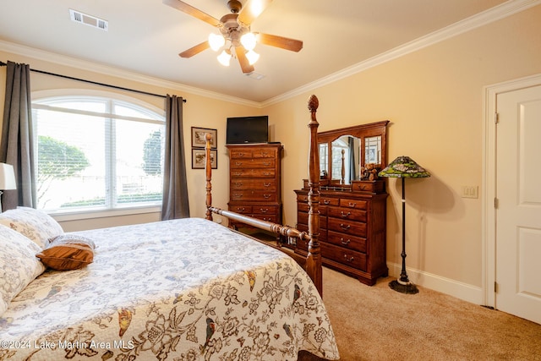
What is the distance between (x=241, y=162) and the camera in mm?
4223

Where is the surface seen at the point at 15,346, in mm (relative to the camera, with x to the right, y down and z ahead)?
(-824, 536, 736)

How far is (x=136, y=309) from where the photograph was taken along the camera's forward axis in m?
0.94

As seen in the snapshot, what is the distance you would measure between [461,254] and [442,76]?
6.28 ft

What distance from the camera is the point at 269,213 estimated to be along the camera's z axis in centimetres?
412

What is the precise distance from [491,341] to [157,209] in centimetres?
412

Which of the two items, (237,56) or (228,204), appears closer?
(237,56)

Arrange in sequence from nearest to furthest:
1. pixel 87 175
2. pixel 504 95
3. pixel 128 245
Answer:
1. pixel 128 245
2. pixel 504 95
3. pixel 87 175

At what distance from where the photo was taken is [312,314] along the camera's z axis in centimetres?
142

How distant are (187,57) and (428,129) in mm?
2727

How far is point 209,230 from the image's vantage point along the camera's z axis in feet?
7.22

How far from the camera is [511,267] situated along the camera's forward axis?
210cm

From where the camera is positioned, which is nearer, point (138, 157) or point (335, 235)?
point (335, 235)

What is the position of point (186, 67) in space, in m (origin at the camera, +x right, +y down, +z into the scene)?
(-1.20, -1.61, 3.24)

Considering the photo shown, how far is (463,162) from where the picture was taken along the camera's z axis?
236 cm

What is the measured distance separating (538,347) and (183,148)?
14.6 ft

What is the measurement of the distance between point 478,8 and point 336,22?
1285 millimetres

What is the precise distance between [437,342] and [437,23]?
2935 millimetres

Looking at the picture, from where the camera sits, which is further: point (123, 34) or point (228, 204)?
point (228, 204)

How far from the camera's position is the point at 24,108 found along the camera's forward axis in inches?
106

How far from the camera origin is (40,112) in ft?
9.59

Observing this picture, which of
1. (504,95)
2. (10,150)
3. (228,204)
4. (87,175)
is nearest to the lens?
(504,95)

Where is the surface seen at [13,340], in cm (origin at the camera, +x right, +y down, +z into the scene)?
(-85, 53, 75)
